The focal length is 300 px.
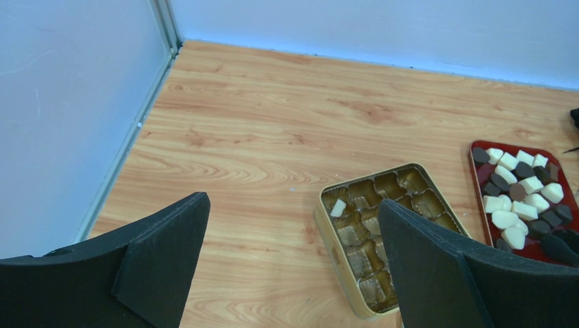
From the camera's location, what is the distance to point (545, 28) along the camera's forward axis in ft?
1.946

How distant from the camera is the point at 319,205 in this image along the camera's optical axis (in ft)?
1.412

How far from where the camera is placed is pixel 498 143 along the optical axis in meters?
0.555

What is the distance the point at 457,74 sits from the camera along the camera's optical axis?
677mm

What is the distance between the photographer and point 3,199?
0.344 meters

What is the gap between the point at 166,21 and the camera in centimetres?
64.7

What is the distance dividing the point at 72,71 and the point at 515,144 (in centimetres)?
78.1

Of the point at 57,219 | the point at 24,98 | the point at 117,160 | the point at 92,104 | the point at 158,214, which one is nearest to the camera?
the point at 158,214

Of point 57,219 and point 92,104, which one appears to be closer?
point 57,219

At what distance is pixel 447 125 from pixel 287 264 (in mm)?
423

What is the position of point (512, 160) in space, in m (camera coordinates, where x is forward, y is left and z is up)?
(0.526, -0.393, 0.011)

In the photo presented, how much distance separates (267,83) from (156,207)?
329 mm

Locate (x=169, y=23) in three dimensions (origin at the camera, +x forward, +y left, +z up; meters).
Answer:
(0.655, 0.281, 0.322)

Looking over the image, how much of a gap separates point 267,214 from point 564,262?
1.504 feet

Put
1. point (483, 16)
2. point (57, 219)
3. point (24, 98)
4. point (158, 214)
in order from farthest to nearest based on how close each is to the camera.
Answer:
1. point (483, 16)
2. point (57, 219)
3. point (24, 98)
4. point (158, 214)

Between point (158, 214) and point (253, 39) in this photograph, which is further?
point (253, 39)

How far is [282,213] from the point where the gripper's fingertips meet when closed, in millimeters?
322

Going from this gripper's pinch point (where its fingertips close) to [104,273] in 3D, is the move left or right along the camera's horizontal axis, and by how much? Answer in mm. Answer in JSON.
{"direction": "left", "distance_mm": 44}

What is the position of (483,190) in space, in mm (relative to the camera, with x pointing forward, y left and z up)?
(497, -322, -40)

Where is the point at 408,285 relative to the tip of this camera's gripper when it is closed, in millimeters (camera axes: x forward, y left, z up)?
(-40, -43, -26)

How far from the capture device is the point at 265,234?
446 millimetres

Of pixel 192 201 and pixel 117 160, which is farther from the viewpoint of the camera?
pixel 117 160

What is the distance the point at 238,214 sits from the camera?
0.460 metres

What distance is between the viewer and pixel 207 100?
0.582 metres

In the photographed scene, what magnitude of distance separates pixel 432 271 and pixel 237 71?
0.616m

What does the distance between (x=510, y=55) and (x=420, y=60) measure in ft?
0.619

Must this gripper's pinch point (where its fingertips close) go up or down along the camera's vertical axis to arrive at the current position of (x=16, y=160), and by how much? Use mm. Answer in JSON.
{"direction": "up", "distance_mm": 27}
